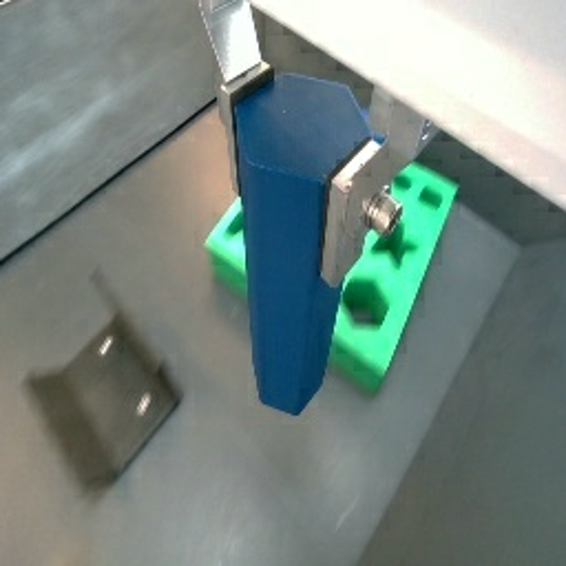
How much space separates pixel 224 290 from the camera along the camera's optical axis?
0.44m

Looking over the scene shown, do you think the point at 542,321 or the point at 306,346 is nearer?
the point at 306,346

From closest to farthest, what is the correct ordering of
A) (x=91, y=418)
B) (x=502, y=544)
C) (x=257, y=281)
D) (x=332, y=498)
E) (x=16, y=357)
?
(x=257, y=281)
(x=502, y=544)
(x=332, y=498)
(x=91, y=418)
(x=16, y=357)

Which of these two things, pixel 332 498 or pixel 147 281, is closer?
pixel 332 498

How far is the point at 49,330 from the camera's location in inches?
16.53

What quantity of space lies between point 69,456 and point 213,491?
0.14 meters

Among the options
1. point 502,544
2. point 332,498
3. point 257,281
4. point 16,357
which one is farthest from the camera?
point 16,357

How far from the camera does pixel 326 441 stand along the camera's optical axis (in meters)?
0.36

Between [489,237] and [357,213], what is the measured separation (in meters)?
0.44

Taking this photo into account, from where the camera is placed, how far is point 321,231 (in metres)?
0.13

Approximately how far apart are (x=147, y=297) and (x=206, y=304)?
7.8 centimetres

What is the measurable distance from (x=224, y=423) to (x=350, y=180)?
0.30 metres

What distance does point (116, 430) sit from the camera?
360 millimetres

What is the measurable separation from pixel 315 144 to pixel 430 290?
1.198 ft

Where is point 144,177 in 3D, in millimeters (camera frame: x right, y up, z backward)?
(-204, 122, -533)

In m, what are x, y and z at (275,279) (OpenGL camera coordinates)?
(-0.001, 0.001, -0.148)

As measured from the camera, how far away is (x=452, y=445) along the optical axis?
0.33 metres

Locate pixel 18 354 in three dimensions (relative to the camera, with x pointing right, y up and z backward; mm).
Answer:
(-307, -64, -406)

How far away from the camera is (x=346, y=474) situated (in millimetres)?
345

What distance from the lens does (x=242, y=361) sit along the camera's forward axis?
399mm

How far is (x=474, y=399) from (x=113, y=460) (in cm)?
36.7

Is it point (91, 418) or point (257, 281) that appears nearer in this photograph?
point (257, 281)

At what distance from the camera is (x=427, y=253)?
0.40 meters
